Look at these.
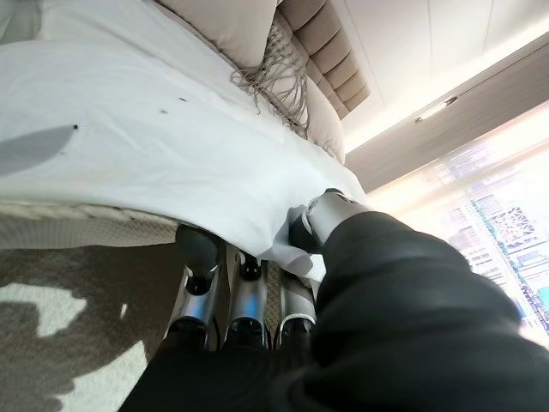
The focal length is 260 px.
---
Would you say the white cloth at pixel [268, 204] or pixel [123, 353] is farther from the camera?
pixel [123, 353]

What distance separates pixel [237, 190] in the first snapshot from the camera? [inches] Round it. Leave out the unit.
4

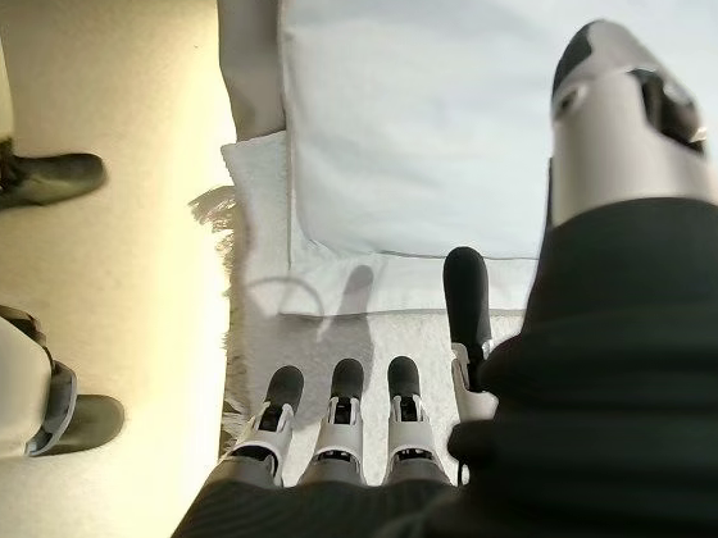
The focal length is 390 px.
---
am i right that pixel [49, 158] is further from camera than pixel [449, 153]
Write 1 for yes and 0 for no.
1

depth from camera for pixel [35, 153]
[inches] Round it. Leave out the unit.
20

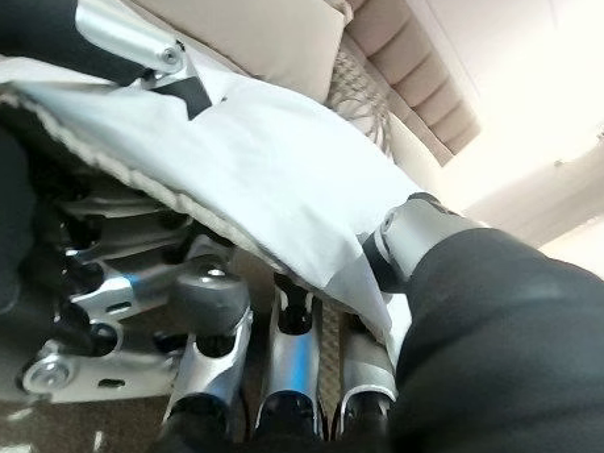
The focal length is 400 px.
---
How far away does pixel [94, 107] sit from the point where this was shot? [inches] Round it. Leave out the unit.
5

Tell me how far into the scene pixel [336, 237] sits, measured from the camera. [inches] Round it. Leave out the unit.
4

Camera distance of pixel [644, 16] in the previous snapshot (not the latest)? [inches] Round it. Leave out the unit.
10

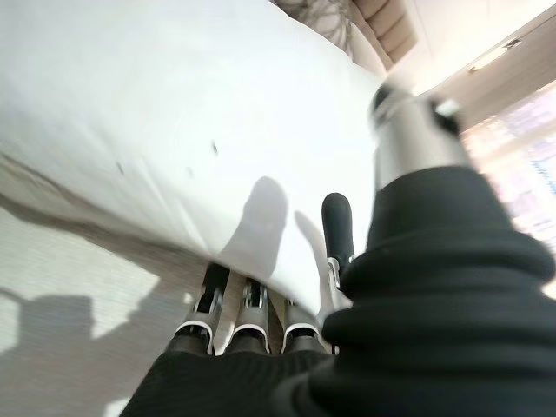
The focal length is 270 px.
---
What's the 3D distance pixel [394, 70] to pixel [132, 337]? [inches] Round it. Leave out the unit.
78

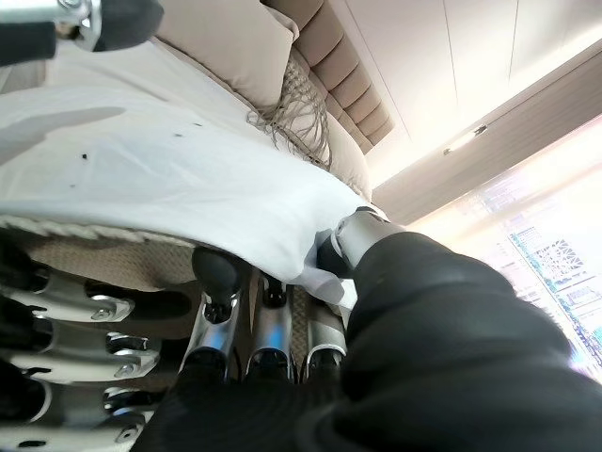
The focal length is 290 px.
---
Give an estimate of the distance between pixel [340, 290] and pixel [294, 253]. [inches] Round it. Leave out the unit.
1

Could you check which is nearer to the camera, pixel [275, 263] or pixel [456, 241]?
pixel [275, 263]

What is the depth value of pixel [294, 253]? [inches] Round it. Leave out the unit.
4

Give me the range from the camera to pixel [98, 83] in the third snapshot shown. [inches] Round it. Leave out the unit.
5

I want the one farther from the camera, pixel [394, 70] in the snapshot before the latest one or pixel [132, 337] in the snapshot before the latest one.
pixel [394, 70] in the snapshot before the latest one

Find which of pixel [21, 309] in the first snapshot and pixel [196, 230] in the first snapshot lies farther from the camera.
pixel [21, 309] in the first snapshot

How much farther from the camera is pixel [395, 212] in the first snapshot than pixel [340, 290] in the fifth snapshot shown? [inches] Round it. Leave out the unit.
80

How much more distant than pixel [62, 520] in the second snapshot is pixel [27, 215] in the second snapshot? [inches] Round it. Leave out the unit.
3

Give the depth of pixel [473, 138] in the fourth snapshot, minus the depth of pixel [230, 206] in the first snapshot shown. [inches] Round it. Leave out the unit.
70

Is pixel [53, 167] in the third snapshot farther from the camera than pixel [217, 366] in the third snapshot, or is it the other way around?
pixel [53, 167] in the third snapshot

